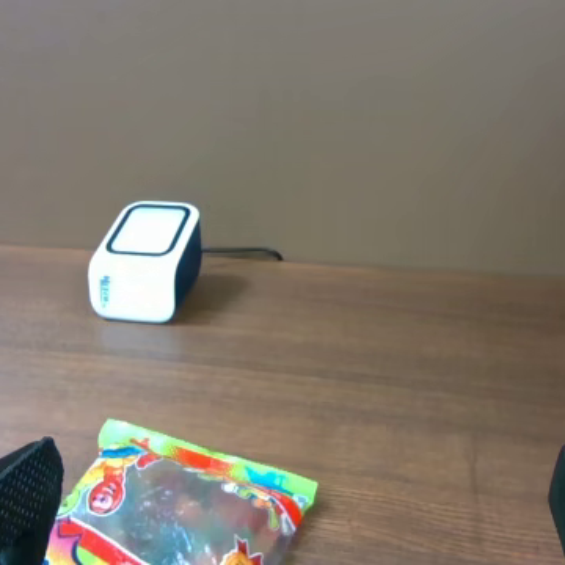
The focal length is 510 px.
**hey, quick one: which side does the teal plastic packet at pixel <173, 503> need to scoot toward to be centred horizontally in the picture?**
Right

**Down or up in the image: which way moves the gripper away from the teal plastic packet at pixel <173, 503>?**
Up

